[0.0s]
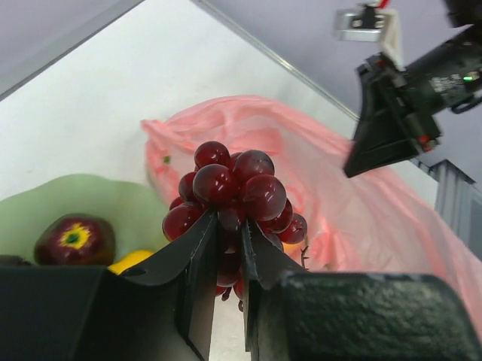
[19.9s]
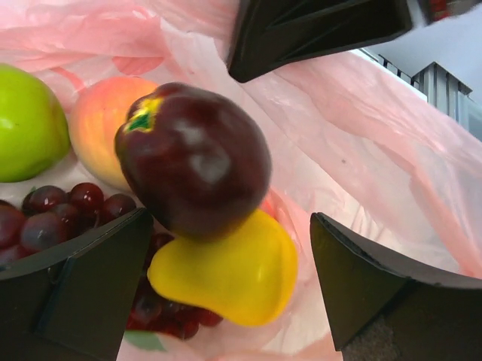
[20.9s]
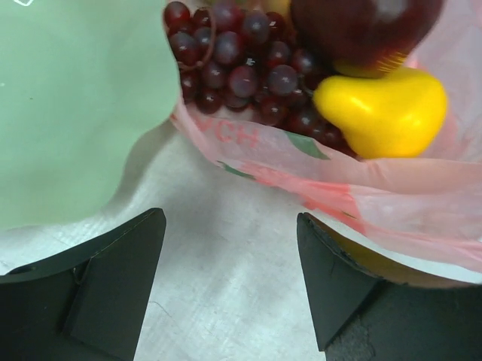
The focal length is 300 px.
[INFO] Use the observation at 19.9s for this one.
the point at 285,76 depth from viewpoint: 16 centimeters
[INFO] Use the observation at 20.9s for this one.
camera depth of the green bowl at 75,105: 21 centimeters
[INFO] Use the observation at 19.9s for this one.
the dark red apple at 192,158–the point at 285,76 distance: 7 centimeters
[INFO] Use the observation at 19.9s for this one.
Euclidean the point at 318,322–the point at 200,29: 25 centimeters
